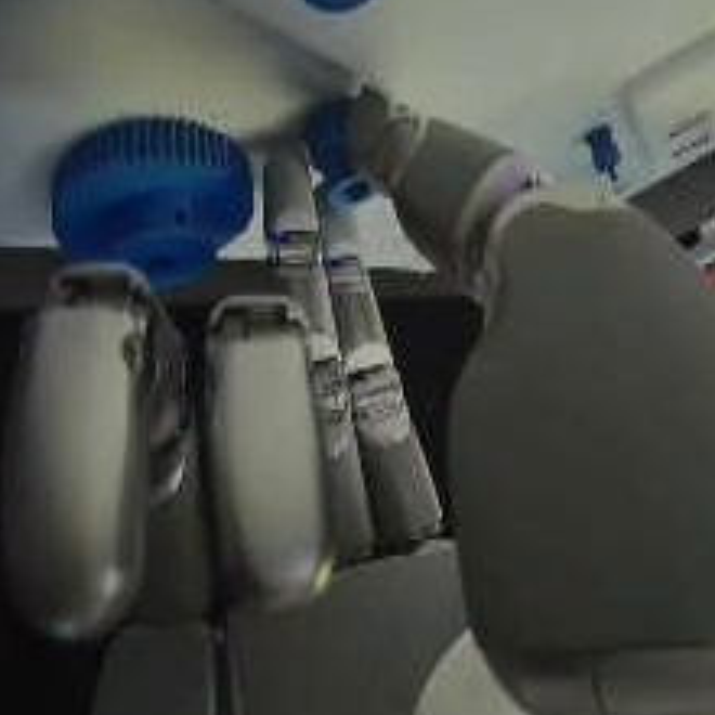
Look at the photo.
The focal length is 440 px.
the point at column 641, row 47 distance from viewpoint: 10.9 cm
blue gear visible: True
